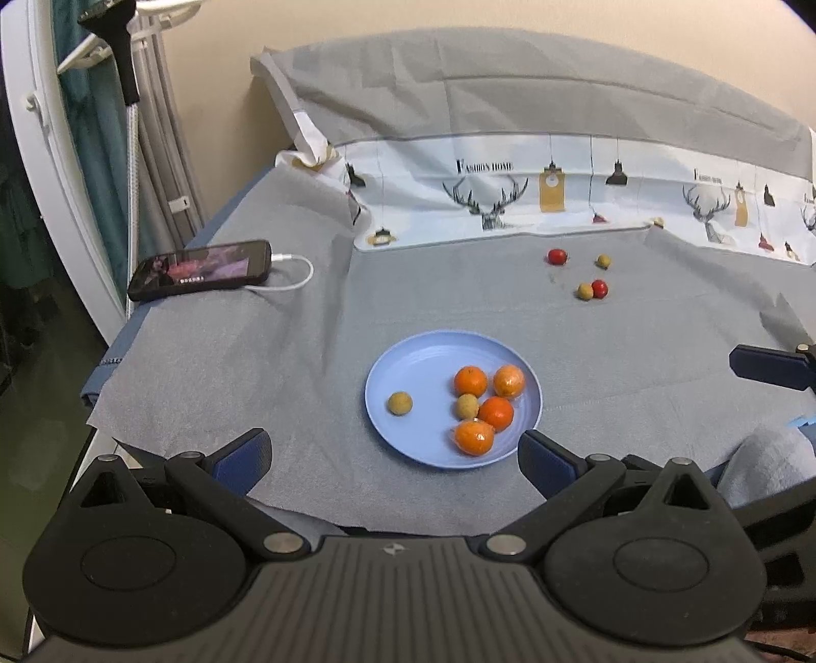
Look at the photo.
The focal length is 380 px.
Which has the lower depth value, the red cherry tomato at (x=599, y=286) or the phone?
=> The phone.
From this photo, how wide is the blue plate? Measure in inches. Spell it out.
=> Eight inches.
